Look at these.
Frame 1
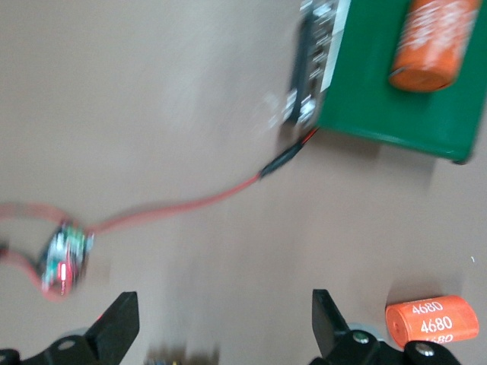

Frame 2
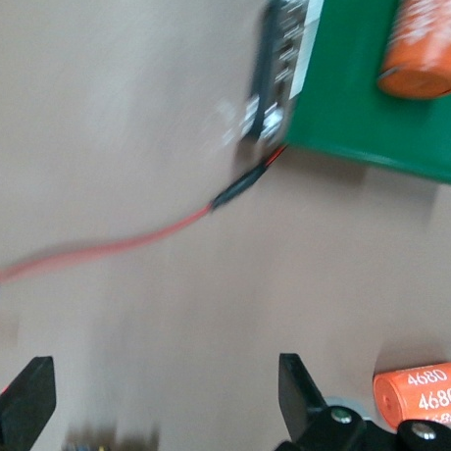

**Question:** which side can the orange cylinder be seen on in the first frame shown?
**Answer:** right

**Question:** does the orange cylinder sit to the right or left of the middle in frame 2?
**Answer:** right

